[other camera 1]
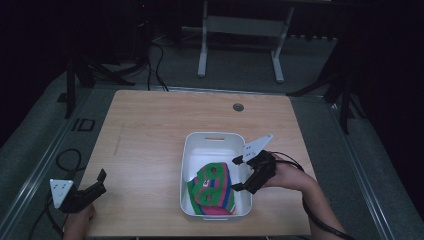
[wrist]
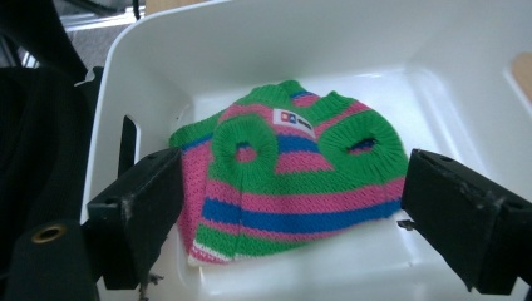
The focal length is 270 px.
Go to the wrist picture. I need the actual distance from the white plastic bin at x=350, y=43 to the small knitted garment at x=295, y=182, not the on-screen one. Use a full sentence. The small knitted garment at x=295, y=182 lies at a distance from the white plastic bin at x=350, y=43 of about 0.134 m.
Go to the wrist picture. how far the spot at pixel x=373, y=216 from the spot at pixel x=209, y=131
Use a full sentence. A straight line from the spot at pixel x=373, y=216 to the spot at pixel x=209, y=131 would be 0.148 m long.
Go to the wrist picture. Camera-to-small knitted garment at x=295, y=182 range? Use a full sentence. The small knitted garment at x=295, y=182 has a depth from the camera of 0.195 m.
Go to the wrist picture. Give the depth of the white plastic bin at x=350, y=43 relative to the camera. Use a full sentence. The white plastic bin at x=350, y=43 has a depth from the camera of 0.236 m.
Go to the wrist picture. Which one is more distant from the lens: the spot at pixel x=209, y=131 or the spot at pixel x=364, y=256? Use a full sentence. Out of the spot at pixel x=209, y=131 and the spot at pixel x=364, y=256, the one further from the camera is the spot at pixel x=209, y=131.
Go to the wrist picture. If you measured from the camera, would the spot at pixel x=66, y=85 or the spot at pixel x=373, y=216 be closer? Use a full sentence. Of the spot at pixel x=66, y=85 and the spot at pixel x=373, y=216, nearest the camera position is the spot at pixel x=373, y=216.
